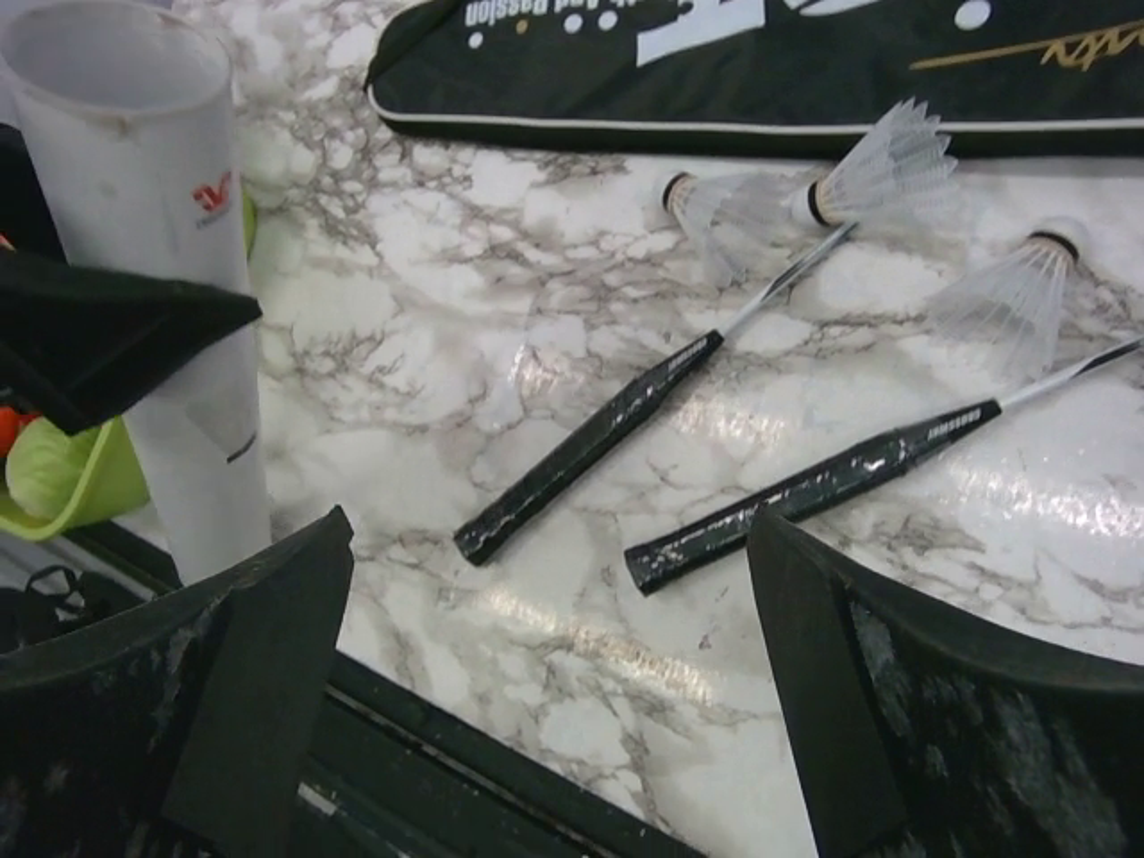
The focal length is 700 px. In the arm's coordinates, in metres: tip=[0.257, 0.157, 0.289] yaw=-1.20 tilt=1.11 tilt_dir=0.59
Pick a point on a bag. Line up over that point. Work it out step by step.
Bag: pixel (773, 79)
Spot straight below the gripper: (762, 551)
Gap right in the picture: about 0.027 m
Gap up in the picture: about 0.274 m
Picture right, in the arm's axes = (cos(yaw), sin(yaw)) = (cos(-1.20), sin(-1.20)) = (0.362, -0.932)
Picture up, in the arm's axes = (-sin(yaw), cos(yaw)) = (0.932, 0.362)
Move = gap right * picture right + gap up * picture up = 0.027 * (0.362, -0.932) + 0.274 * (0.932, 0.362) = (0.265, 0.074) m
Target = tip + move = (0.257, 0.157) + (0.265, 0.074) = (0.522, 0.231) m
Length of the move = sqrt(0.265^2 + 0.074^2) = 0.275 m
Lined up before the move (within 0.02 m)? 0.275 >= 0.02, so no
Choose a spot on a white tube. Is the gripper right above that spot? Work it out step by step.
White tube: pixel (120, 88)
Spot straight below the gripper: (762, 551)
Gap right in the picture: about -0.164 m
Gap up in the picture: about 0.156 m
Picture right, in the arm's axes = (cos(yaw), sin(yaw)) = (cos(-1.20), sin(-1.20)) = (0.362, -0.932)
Picture up, in the arm's axes = (-sin(yaw), cos(yaw)) = (0.932, 0.362)
Move = gap right * picture right + gap up * picture up = -0.164 * (0.362, -0.932) + 0.156 * (0.932, 0.362) = (0.086, 0.209) m
Target = tip + move = (0.257, 0.157) + (0.086, 0.209) = (0.343, 0.366) m
Length of the move = sqrt(0.086^2 + 0.209^2) = 0.226 m
Lined up (within 0.02 m)? 0.226 >= 0.02, so no
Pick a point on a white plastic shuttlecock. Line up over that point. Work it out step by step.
White plastic shuttlecock: pixel (891, 183)
Spot straight below the gripper: (762, 551)
Gap right in the picture: about 0.083 m
Gap up in the picture: about 0.180 m
Picture right, in the arm's axes = (cos(yaw), sin(yaw)) = (cos(-1.20), sin(-1.20)) = (0.362, -0.932)
Picture up, in the arm's axes = (-sin(yaw), cos(yaw)) = (0.932, 0.362)
Move = gap right * picture right + gap up * picture up = 0.083 * (0.362, -0.932) + 0.180 * (0.932, 0.362) = (0.198, -0.012) m
Target = tip + move = (0.257, 0.157) + (0.198, -0.012) = (0.455, 0.145) m
Length of the move = sqrt(0.198^2 + (-0.012)^2) = 0.198 m
Lined up before the move (within 0.02 m)? 0.198 >= 0.02, so no
